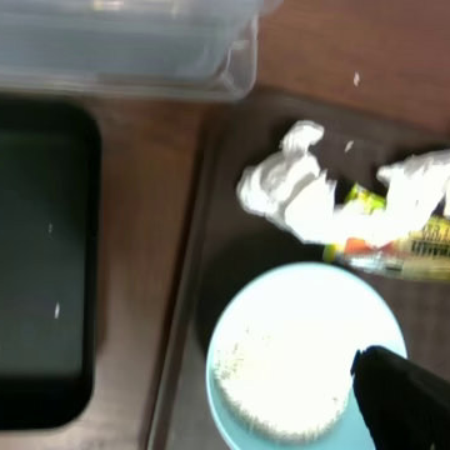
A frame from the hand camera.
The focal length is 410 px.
To bring the bowl at (x=329, y=294) to the middle of the view, should the image content be dragged left or right? -> Left.
Would panning the wrist camera slightly right bring the bowl at (x=329, y=294) nearer the image centre? -> Yes.
